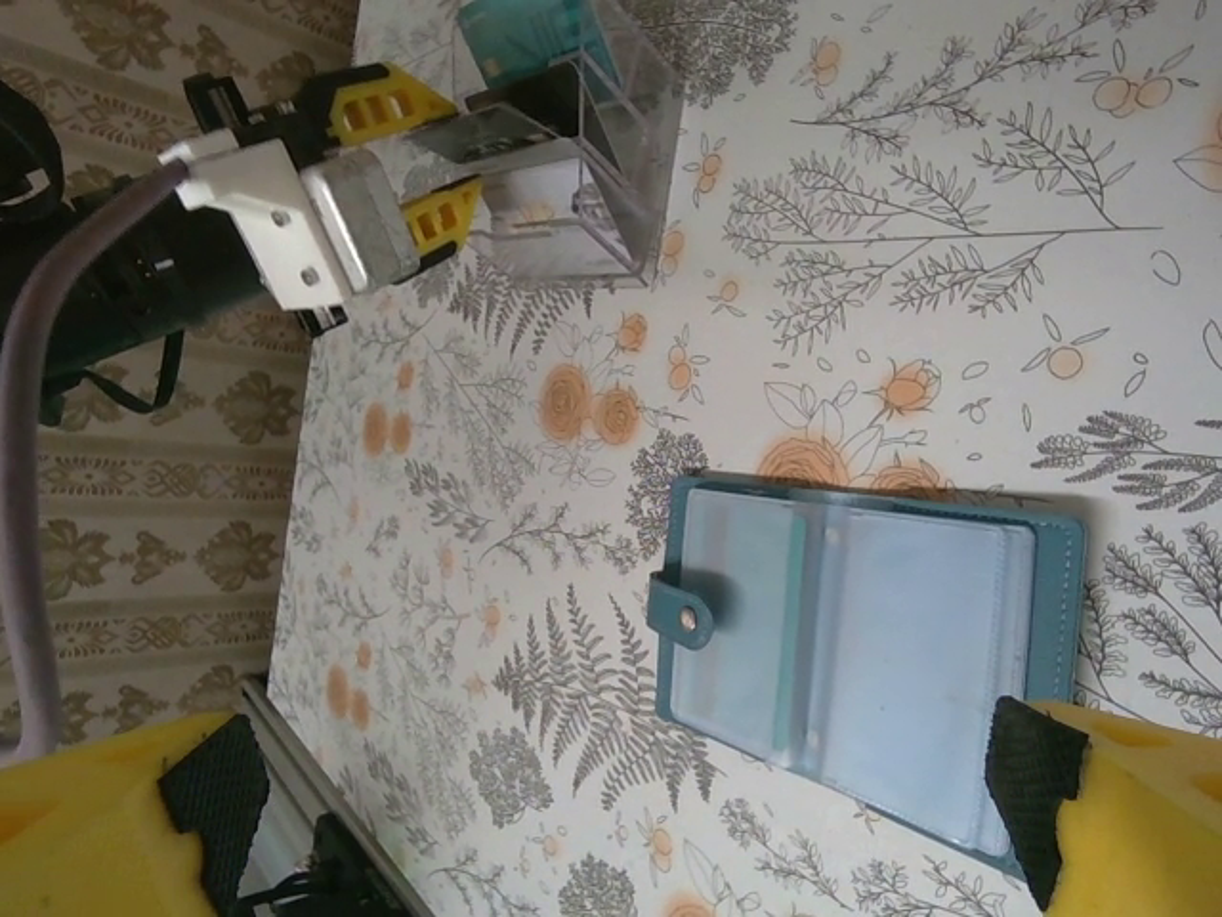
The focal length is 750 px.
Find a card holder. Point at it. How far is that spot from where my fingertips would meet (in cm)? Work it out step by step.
Where the fingertips would meet: at (626, 742), depth ≈ 9.3 cm
Card holder: at (854, 640), depth ≈ 25.0 cm
Forward = object depth - fingertip depth = 25.0 - 9.3 = 15.7 cm
Right of the fingertips ≈ 7.9 cm
Down from the fingertips ≈ 2.6 cm
Straight-line distance = sqrt(forward^2 + right^2 + down^2) = sqrt(15.7^2 + 7.9^2 + 2.6^2) = 17.8 cm
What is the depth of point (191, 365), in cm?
64.1
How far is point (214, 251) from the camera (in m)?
0.28
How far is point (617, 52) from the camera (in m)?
0.31
